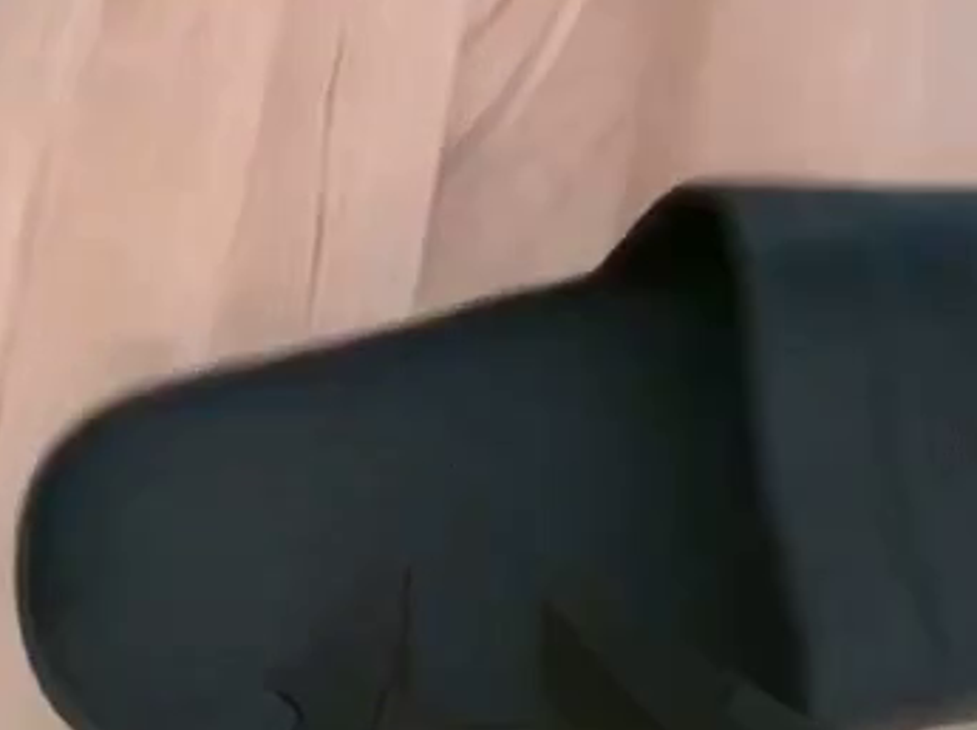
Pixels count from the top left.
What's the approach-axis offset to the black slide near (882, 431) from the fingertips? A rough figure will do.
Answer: 45 millimeters
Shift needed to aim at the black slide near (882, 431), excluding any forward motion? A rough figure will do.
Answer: Right 70 millimeters; up 3 millimeters
